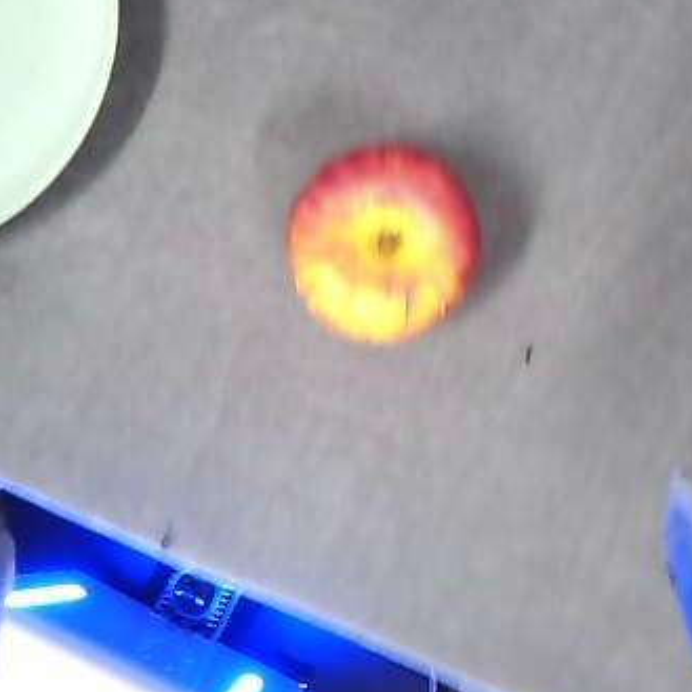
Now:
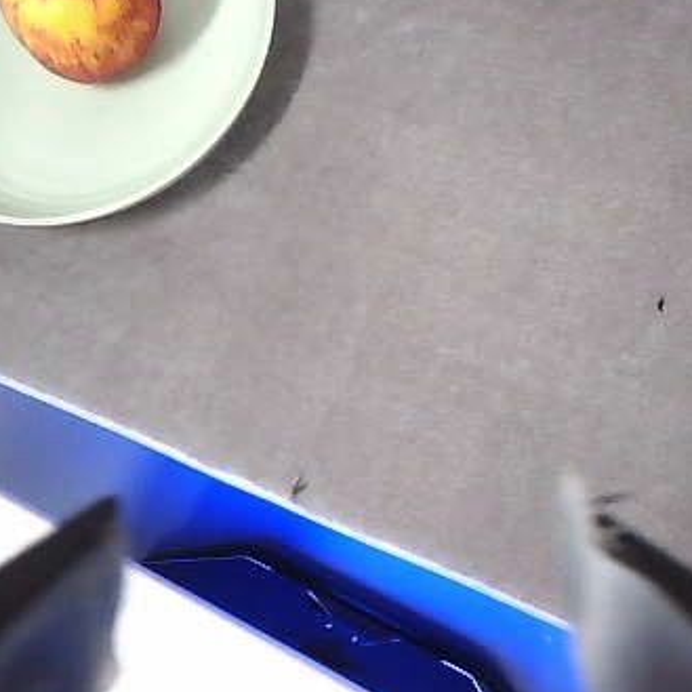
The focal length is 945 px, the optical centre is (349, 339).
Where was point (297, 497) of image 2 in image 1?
[166, 549]
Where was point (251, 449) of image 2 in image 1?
[116, 500]
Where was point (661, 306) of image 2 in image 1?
[528, 357]
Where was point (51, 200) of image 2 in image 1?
out of view
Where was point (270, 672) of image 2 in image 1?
out of view
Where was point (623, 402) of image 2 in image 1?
[488, 457]
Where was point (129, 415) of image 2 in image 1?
out of view
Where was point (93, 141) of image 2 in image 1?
out of view
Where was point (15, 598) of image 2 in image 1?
on the gripper
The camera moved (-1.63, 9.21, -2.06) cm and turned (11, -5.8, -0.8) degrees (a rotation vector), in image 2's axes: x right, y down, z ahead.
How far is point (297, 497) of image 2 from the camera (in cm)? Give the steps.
Same point in image 1: (166, 549)
Lens distortion: small
With the camera's turn undone = (166, 549) rotated by (-11, 5.8, 0.8) degrees = (251, 744)
Shift in y = 744 − 497 = 247 px
Pixels from centre = 744 − 339 = 405 px
Depth = (focal length × move down − pixels from centre × move ahead) ÷ shift = (945 × 9.21 − 405 × (-2.06)) ÷ 247 = (8703.45 − (-834.3)) ÷ 247 = 9537.75 ÷ 247 = 38.6 cm
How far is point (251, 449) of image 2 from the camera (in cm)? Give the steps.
Same point in image 1: (116, 500)
Lens distortion: small
With the camera's turn undone = (116, 500) rotated by (-11, 5.8, 0.8) degrees = (203, 687)
Shift in y = 687 − 449 = 238 px
Pixels from centre = 687 − 339 = 348 px
Depth = (focal length × move down − pixels from centre × move ahead) ÷ shift = (945 × 9.21 − 348 × (-2.06)) ÷ 238 = (8703.45 − (-716.88)) ÷ 238 = 9420.33 ÷ 238 = 39.6 cm
